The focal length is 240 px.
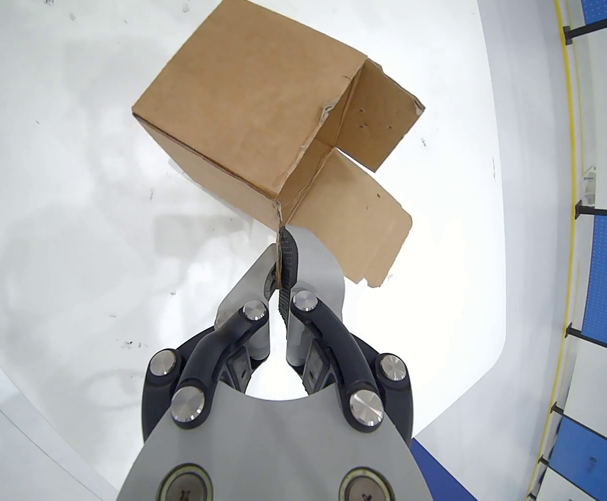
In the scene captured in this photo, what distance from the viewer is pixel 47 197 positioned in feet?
0.483

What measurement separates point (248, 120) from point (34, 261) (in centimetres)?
18.8

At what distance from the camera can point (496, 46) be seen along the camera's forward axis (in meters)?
1.201

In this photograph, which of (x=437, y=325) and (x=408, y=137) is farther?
(x=437, y=325)

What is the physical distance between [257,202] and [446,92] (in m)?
0.303

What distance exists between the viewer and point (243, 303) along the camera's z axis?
88mm

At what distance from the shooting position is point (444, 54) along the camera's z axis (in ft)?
0.886

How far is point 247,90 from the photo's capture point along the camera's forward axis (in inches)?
3.88

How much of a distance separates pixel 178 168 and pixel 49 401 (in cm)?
21.5

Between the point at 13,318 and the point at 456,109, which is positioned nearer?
the point at 13,318

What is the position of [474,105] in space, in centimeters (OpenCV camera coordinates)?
(22.5, -19.0, 30.7)

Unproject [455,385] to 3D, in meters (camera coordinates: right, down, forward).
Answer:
(0.252, 0.228, 0.414)

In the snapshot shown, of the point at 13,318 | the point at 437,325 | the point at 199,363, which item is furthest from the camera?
the point at 437,325

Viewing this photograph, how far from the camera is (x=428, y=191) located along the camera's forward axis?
300 millimetres

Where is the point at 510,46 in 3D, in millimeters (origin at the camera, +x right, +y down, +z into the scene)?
(1179, -1148, 1250)

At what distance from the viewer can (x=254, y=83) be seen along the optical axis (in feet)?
0.325

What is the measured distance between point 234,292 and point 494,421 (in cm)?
332.9

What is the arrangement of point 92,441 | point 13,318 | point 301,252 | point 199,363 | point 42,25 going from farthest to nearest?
point 92,441 → point 13,318 → point 42,25 → point 301,252 → point 199,363

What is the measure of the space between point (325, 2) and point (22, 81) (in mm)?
247

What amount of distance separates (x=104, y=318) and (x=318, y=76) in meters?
0.224

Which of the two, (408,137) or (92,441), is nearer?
(92,441)

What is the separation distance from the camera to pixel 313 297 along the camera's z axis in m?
0.085

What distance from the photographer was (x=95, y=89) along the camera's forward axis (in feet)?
0.479
